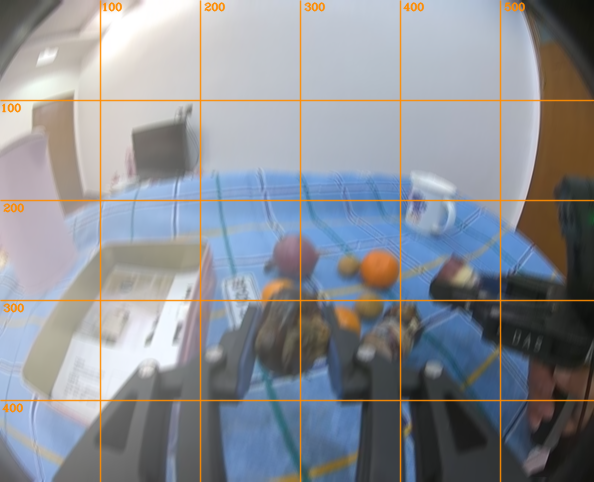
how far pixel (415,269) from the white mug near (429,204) About 15.7 cm
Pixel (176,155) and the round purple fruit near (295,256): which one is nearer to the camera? The round purple fruit near (295,256)
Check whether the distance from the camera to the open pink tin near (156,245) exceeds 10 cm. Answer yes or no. Yes
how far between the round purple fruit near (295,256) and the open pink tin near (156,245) About 15.6 cm
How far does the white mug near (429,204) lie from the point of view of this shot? About 35.2 cm
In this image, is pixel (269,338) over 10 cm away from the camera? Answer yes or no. No
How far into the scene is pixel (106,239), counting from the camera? About 29.2 cm
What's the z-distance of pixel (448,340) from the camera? About 17.7 cm
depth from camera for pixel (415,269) About 27.7 cm
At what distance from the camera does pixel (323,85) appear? About 105.7 cm
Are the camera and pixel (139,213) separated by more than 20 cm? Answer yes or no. Yes
